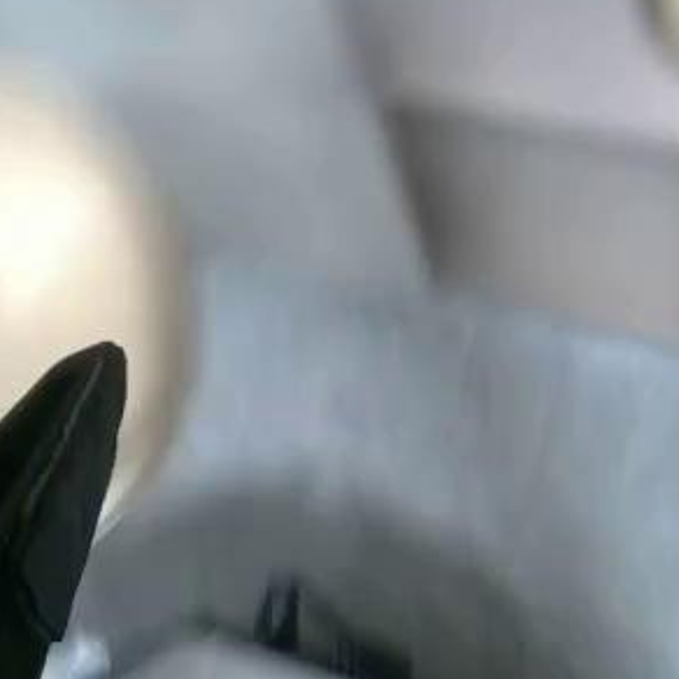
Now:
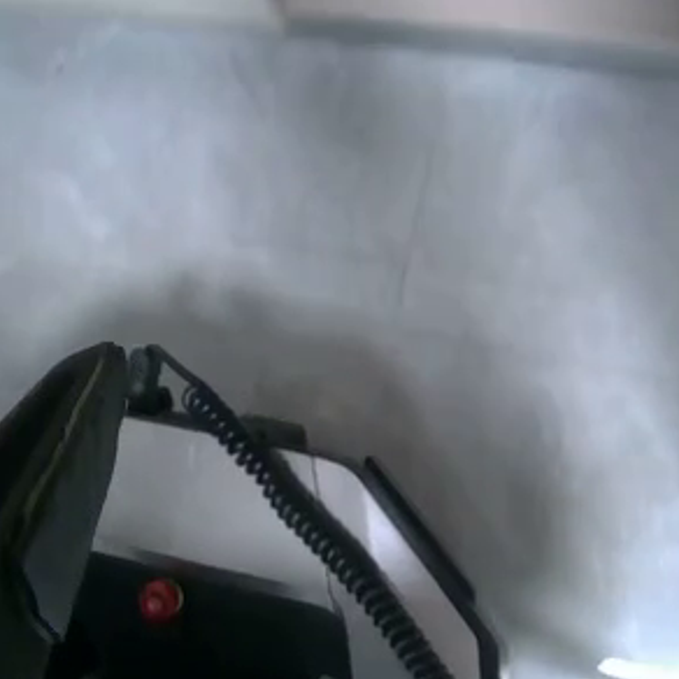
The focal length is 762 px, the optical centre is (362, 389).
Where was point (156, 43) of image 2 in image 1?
[290, 278]
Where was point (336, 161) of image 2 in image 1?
[456, 417]
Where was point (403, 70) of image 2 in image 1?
[530, 341]
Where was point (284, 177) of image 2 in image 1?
[402, 425]
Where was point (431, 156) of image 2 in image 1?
[552, 426]
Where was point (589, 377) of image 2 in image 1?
out of view
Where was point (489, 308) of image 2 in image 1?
[602, 588]
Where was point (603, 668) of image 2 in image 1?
out of view
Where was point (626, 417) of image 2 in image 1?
out of view
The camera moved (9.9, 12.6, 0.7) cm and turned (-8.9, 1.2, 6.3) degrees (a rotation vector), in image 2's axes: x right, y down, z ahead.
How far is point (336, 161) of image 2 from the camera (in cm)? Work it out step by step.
In image 1: (456, 417)
Lens distortion: small
With the camera's turn undone = (456, 417) rotated by (8.9, -1.2, -6.3) degrees = (436, 289)
Disparity in y = 289 - 161 = 128 px
Pixels from centre = 289 - 389 = -100 px
Depth = (focal length × move down - pixels from centre × move ahead) / disparity = (762 × 12.6 - (-100) × 0.7) / 128 = (9601.2 - (-70)) / 128 = 9671.2 / 128 = 75.6 cm
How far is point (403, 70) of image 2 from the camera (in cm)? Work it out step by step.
In image 1: (530, 341)
Lens distortion: small
With the camera's turn undone = (530, 341) rotated by (8.9, -1.2, -6.3) degrees = (504, 203)
Disparity in y = 203 - 70 = 133 px
Pixels from centre = 203 - 389 = -186 px
Depth = (focal length × move down - pixels from centre × move ahead) / disparity = (762 × 12.6 - (-186) × 0.7) / 133 = (9601.2 - (-130.2)) / 133 = 9731.4 / 133 = 73.2 cm
